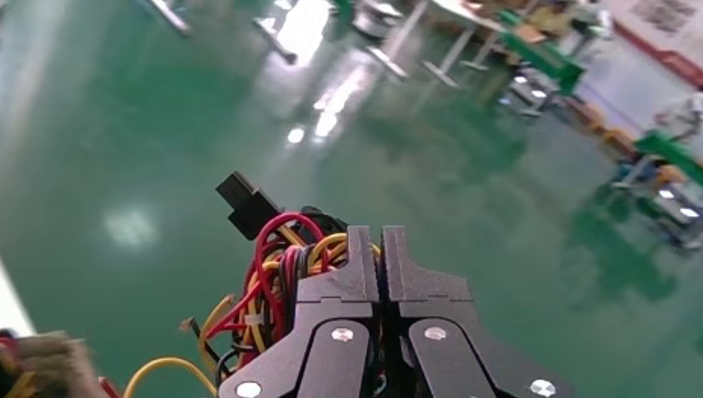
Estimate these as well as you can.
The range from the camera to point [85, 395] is 47.0 cm.
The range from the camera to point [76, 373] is 48.0 cm.
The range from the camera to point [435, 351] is 10.7 cm.
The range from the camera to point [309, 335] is 11.3 cm.
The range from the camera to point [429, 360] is 10.5 cm.
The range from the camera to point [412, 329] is 11.5 cm.
